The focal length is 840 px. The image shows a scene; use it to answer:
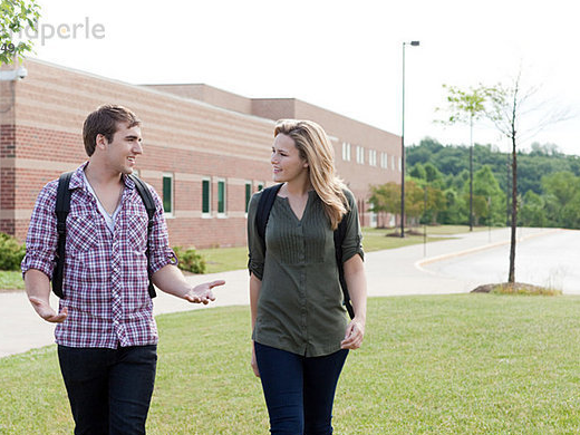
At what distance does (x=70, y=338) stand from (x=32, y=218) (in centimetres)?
58

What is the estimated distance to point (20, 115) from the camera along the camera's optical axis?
22.5m

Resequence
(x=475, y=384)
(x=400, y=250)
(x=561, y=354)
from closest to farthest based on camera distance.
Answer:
(x=475, y=384) < (x=561, y=354) < (x=400, y=250)

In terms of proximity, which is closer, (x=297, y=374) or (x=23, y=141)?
(x=297, y=374)

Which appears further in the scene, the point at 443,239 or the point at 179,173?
the point at 443,239

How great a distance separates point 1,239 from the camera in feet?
69.1

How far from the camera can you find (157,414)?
6.91 metres

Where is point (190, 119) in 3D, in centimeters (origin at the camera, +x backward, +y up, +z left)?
(-3335, 387, 396)

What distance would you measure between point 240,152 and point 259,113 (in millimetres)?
25136

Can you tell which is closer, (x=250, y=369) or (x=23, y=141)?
(x=250, y=369)

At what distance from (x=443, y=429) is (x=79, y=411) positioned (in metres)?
2.92

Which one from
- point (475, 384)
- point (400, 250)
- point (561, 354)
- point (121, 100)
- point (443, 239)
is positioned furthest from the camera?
point (443, 239)

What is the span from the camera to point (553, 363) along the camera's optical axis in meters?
8.14

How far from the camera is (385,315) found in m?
12.2

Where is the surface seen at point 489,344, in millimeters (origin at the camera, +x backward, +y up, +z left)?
(-9436, -1412, -2220)

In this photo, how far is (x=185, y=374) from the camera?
8.42 m

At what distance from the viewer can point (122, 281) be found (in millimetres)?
3837

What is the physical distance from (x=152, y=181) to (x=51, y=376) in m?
21.6

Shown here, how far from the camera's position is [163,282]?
4.02m

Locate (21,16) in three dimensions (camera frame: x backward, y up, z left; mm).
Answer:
(-7933, 1905, 2538)

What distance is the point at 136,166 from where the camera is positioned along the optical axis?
29.7 metres

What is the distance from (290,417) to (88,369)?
97 centimetres

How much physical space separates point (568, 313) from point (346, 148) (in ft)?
191
